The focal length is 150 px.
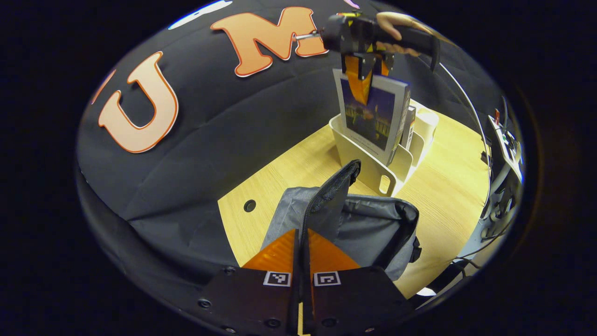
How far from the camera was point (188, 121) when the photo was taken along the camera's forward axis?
331 mm

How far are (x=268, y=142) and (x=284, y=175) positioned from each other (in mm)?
159

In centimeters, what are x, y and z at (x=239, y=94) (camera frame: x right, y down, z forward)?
(-17.6, -26.2, 36.9)

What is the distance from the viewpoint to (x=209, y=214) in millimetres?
635

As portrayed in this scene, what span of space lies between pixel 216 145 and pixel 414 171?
0.671 m

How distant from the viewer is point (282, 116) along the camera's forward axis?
51.3cm

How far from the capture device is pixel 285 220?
411 mm

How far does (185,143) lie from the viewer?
372 mm

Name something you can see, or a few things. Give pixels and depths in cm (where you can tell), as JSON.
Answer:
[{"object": "white bookshelf", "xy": [368, 163], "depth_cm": 34.8}, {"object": "grey schoolbag", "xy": [368, 224], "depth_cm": 33.8}, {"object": "wooden desk", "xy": [443, 186]}, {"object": "blue-covered book", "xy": [372, 114]}]

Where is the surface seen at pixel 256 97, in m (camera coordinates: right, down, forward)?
(-0.132, -0.267, 0.405)

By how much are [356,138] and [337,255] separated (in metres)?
0.349

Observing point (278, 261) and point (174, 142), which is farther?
point (174, 142)

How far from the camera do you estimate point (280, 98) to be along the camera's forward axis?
452mm

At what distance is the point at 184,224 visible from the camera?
1.808 ft

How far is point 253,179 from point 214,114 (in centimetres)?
35.9

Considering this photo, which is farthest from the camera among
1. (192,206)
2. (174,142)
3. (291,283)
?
(192,206)

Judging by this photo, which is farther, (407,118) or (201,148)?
(201,148)

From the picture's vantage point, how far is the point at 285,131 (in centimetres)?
57.3
